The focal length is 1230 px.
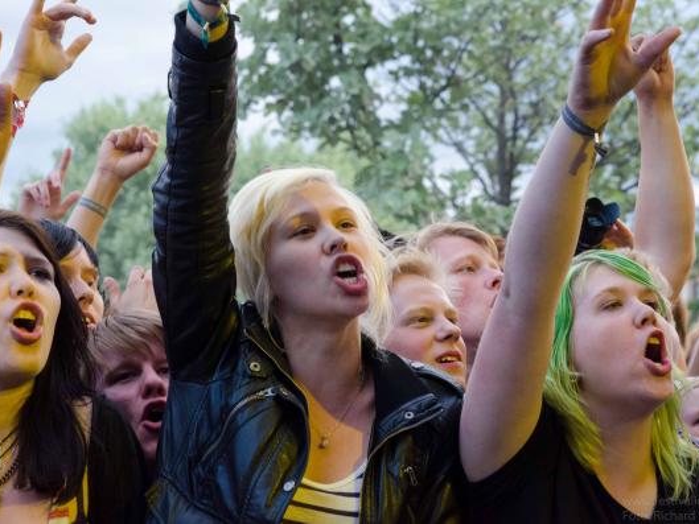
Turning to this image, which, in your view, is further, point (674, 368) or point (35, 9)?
point (35, 9)

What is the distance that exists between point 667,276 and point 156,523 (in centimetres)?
193

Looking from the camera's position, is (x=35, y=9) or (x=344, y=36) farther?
(x=344, y=36)

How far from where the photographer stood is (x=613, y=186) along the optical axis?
863cm

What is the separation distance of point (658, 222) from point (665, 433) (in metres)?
1.01

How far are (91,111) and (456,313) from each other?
2156cm

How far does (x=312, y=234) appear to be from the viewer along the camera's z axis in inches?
115

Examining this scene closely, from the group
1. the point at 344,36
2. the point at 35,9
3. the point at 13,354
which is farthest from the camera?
the point at 344,36

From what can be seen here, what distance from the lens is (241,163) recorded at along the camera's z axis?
77.5 ft

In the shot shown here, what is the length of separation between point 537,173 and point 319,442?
0.79 m

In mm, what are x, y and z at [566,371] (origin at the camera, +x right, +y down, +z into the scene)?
(499, 252, 2837)

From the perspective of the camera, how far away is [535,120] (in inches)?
339

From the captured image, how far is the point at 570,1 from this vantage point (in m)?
8.69

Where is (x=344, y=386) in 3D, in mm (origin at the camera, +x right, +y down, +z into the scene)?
(-12, 291, 2889)

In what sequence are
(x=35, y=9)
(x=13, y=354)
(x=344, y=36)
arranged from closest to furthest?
1. (x=13, y=354)
2. (x=35, y=9)
3. (x=344, y=36)

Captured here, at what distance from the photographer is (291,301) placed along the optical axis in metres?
2.89

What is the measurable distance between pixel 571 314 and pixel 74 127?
883 inches

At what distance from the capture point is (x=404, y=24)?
8.07 metres

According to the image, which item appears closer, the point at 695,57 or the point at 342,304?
the point at 342,304

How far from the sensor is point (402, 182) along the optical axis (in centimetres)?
791

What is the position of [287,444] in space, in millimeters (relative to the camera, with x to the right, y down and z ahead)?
(-133, 389, 2633)

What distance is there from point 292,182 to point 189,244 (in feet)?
1.34

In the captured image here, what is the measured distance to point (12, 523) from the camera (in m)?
2.66
